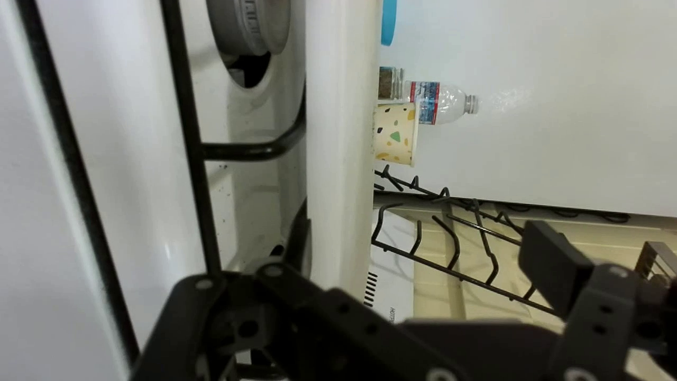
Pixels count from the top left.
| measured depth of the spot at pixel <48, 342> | 5.7in |
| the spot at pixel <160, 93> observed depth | 4.6in |
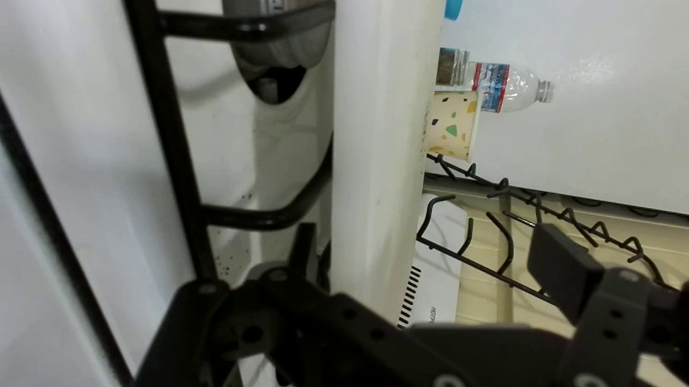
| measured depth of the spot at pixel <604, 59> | 24.1in |
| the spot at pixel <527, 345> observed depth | 3.5in |
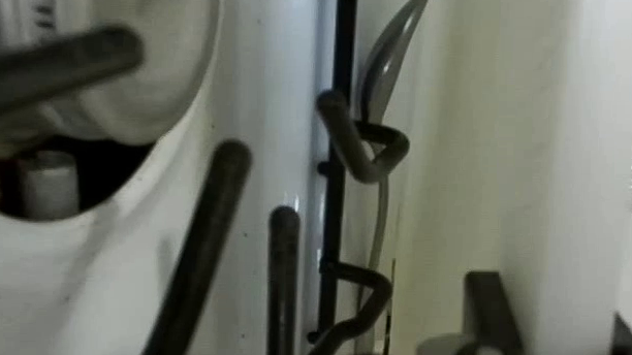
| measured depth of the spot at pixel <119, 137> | 6.2in |
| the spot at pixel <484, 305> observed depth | 5.7in |
